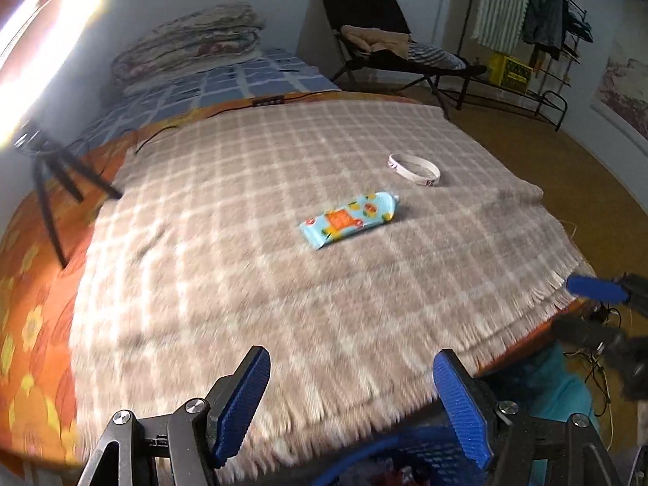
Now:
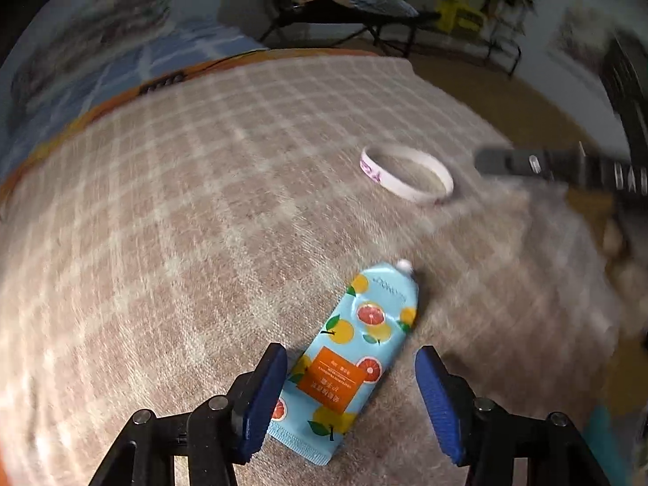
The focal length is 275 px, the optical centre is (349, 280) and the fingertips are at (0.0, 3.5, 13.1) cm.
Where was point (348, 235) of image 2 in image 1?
[374, 188]
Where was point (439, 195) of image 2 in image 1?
[428, 179]
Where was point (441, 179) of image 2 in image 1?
[434, 173]
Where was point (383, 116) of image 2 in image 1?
[410, 142]
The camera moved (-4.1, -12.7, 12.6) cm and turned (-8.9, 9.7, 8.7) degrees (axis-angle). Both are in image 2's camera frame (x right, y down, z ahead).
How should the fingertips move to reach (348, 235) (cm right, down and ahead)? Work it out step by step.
Same point in image 1: (374, 188)
Lens distortion: too large to triangulate
Depth by eye ≈ 16.1 cm
Right of the camera = (x - centre x) × depth / focal length = (348 - 349) × 16.1 / 275 = -0.1 cm
Down from the camera = (y - centre y) × depth / focal length = (235 - 280) × 16.1 / 275 = -2.6 cm
From the fingertips = (right, down, depth) - fingertips = (-0.1, -2.6, 16.1) - (0.0, 3.5, 13.1) = (-0.1, -6.1, 3.0) cm
Between the fingers? no
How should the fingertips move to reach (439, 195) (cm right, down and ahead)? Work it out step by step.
Same point in image 1: (428, 179)
Lens distortion: small
Corrected for the turn = (428, 179) rotated by (8.9, -9.7, -8.7) degrees = (364, 123)
Shift in x = 364 - 439 = -75 px
Pixels from centre = 364 - 349 = 15 px
Depth = (focal length × move right - pixels from centre × move ahead) / shift = (275 × (-4.1) - 15 × 12.6) / (-75) = (-1127.5 - 189) / (-75) = -1316.5 / (-75) = 17.6 cm
Right of the camera ≈ 6.2 cm
Down from the camera ≈ -5.9 cm
From the fingertips = (right, down, depth) - fingertips = (6.2, -5.9, 17.6) - (0.0, 3.5, 13.1) = (6.2, -9.4, 4.5) cm
Between the fingers? no
